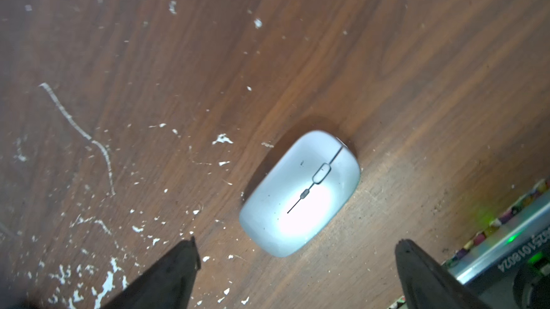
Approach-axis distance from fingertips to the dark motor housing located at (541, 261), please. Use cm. 2.4cm
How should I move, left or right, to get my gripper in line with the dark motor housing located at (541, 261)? right
